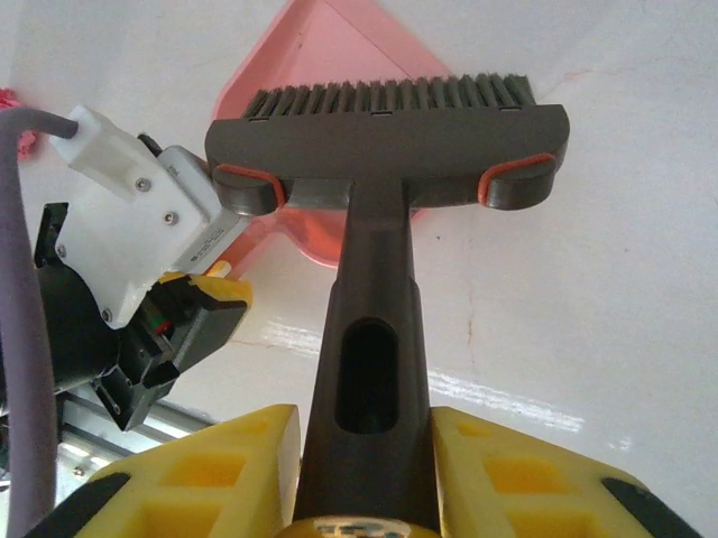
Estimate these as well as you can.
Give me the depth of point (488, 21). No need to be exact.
approx. 234mm
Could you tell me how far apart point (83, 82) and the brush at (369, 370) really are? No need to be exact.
approx. 352mm
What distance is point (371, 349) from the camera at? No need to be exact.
approx. 104mm
